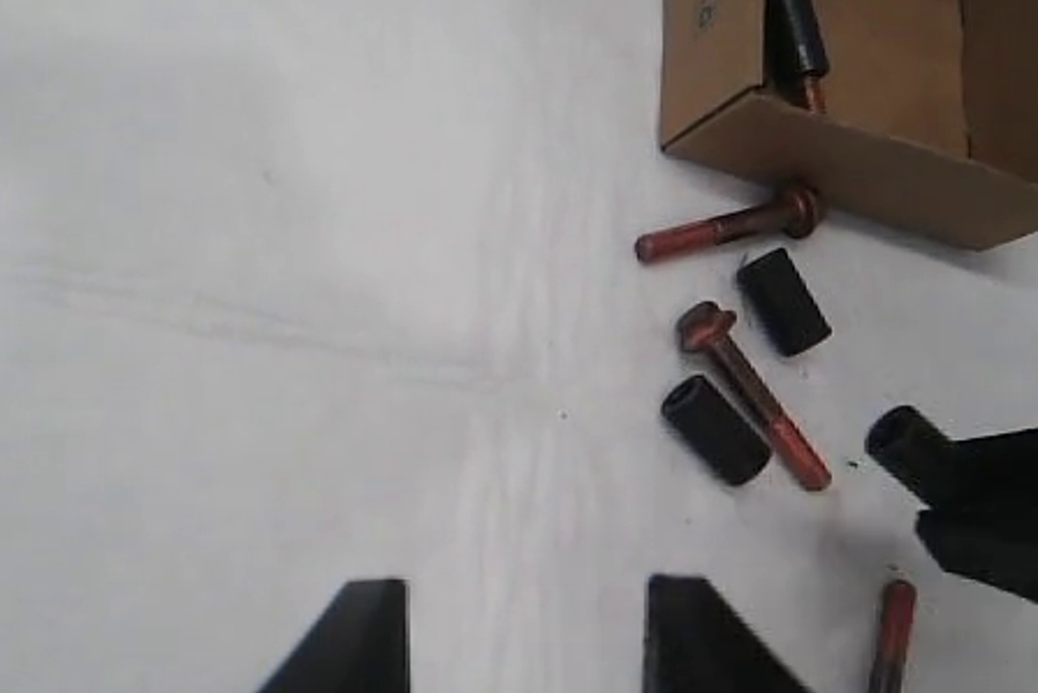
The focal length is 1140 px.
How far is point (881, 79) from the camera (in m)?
0.45
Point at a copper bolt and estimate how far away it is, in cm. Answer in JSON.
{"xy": [705, 325], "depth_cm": 36.0}
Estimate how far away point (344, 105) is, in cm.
33.9
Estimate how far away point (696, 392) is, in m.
0.35
